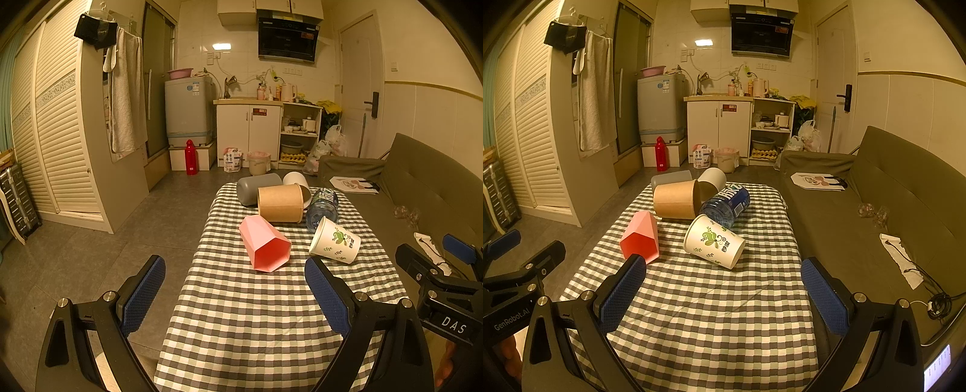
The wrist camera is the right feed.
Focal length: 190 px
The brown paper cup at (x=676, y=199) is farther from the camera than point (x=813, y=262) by 10.6 inches.
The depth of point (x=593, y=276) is 9.6 inches.
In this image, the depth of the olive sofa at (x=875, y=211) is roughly 29.0 inches.
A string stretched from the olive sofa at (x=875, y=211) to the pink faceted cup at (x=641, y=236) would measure 40.6 inches.
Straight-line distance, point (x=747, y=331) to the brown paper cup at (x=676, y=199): 10.5 inches.
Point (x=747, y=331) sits 7.7 inches from the camera.
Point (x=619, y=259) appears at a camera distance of 11.3 inches.
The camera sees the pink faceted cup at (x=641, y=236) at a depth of 10.4 inches.
